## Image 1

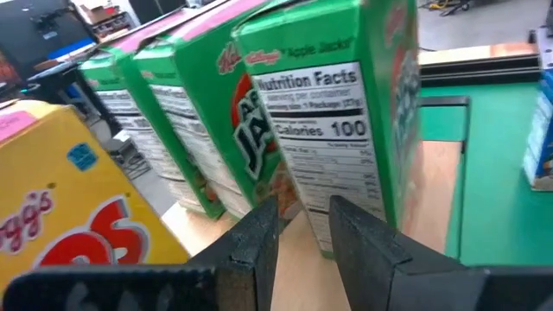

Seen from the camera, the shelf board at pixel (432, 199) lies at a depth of 15.7 cm.
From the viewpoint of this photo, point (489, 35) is 239.9 cm away.
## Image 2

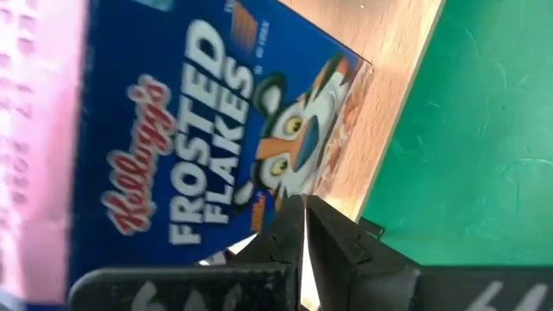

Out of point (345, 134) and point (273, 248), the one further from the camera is point (345, 134).
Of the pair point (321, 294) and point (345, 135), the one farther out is point (345, 135).
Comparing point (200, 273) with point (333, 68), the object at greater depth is point (333, 68).
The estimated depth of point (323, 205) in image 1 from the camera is 11.4 cm.
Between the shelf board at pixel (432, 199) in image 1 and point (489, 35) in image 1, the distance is 303.6 cm.
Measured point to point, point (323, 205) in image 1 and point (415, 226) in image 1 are 6.5 cm apart.
